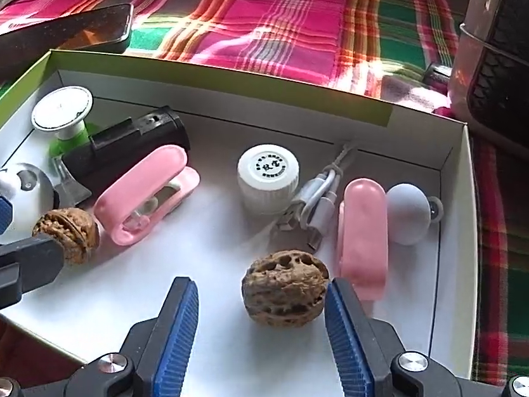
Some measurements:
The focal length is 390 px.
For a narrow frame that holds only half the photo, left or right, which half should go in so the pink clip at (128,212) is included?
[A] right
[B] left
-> B
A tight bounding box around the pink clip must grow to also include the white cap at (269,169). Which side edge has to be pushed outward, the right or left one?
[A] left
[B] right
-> B
